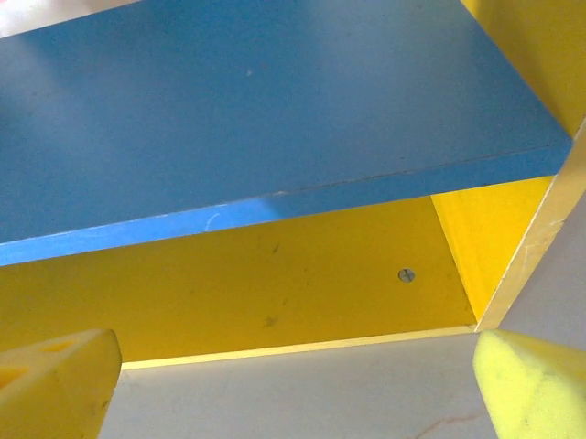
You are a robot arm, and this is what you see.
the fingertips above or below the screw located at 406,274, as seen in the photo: below
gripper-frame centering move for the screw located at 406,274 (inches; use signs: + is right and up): 2.7, -2.3
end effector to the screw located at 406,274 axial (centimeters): 11.6
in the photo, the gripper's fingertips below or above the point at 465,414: above
